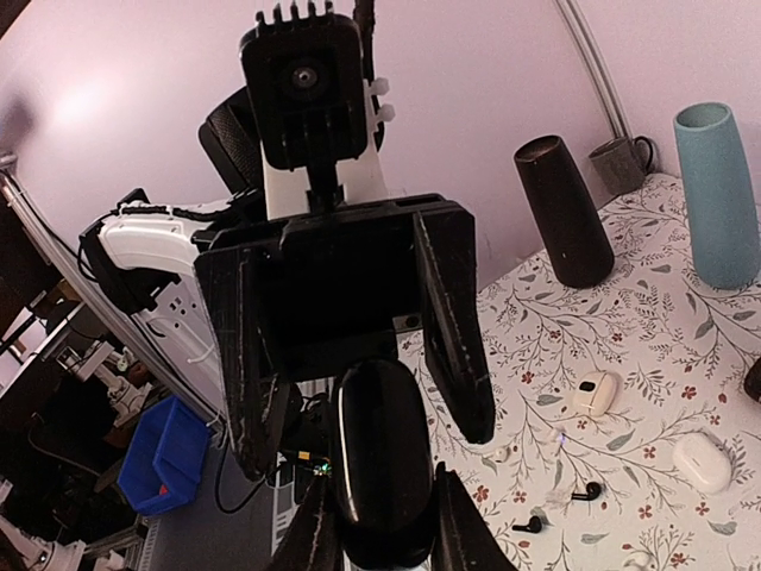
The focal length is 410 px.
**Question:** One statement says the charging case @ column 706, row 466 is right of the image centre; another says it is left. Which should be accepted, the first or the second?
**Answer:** the first

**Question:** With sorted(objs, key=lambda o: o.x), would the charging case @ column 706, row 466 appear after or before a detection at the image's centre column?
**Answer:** after

